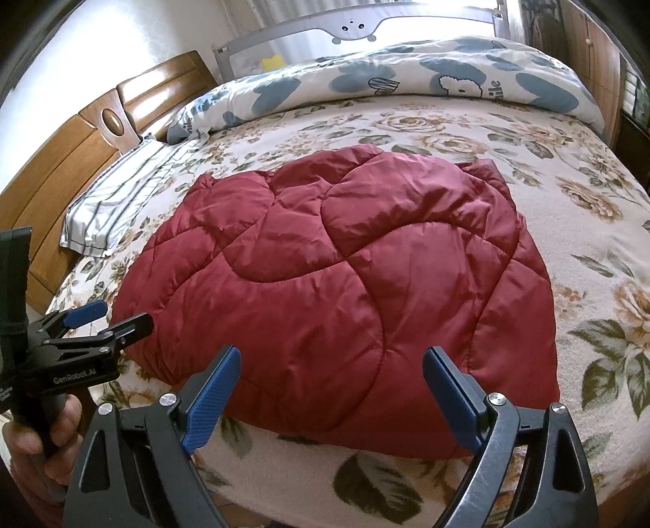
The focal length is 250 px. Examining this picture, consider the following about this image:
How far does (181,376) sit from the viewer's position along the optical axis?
184 millimetres

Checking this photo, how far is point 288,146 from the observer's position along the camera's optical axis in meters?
0.59

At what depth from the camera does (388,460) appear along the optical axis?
16.5 cm

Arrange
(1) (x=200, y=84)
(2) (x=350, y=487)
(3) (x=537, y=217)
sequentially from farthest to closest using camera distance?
(1) (x=200, y=84)
(3) (x=537, y=217)
(2) (x=350, y=487)

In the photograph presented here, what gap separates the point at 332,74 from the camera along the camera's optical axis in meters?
0.68

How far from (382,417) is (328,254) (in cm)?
12.2

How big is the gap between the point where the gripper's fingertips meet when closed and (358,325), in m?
0.03

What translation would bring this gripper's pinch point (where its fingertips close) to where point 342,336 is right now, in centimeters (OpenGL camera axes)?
(0.7, 0.0, -2.7)

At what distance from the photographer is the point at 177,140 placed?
0.95m

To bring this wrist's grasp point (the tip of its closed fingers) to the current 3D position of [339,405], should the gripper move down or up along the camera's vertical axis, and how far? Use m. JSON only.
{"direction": "down", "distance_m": 0.043}

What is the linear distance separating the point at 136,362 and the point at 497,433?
0.34m

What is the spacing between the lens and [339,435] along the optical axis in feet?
0.48

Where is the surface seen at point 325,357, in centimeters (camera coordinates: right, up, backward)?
(-0.3, -4.9, -15.3)

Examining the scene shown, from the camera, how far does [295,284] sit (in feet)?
0.60

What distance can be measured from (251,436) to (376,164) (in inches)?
12.02

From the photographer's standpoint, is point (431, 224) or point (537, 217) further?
point (537, 217)

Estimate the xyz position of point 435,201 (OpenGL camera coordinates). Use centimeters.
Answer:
(9.3, 6.8, -20.0)

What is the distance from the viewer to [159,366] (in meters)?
0.20

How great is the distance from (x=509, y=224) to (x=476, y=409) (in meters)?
0.19

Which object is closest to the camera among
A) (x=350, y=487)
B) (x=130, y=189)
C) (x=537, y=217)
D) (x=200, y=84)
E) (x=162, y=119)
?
(x=350, y=487)

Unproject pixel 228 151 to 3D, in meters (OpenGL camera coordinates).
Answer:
(-0.333, 0.420, -0.701)

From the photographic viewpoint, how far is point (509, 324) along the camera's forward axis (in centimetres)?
14.2

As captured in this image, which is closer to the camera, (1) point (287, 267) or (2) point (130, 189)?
(1) point (287, 267)

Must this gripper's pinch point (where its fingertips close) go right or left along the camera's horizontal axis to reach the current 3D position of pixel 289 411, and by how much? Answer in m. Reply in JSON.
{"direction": "left", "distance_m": 0.029}

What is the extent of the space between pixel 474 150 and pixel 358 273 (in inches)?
17.55

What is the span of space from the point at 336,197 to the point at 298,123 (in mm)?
639

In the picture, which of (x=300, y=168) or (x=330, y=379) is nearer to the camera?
(x=330, y=379)
